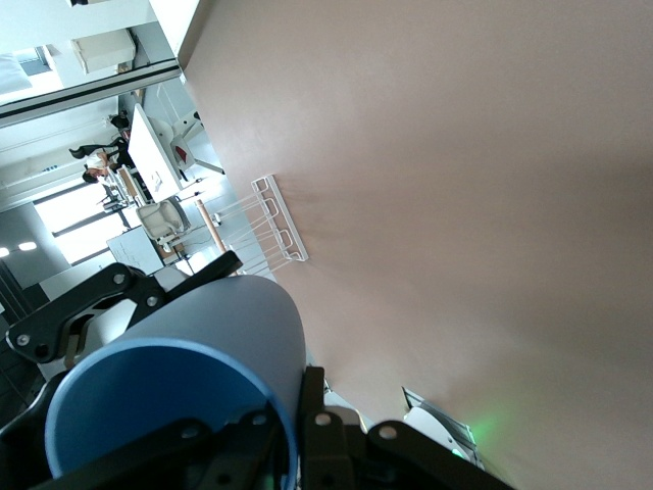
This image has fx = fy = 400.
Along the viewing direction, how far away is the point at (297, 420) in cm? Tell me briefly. Somewhere near 12.2cm.
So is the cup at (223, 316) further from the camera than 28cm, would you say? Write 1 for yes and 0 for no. 0
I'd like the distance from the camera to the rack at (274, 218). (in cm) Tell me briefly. I'd estimate 105.9cm.
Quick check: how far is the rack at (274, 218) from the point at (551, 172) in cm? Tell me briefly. About 77.5cm, straight-line.
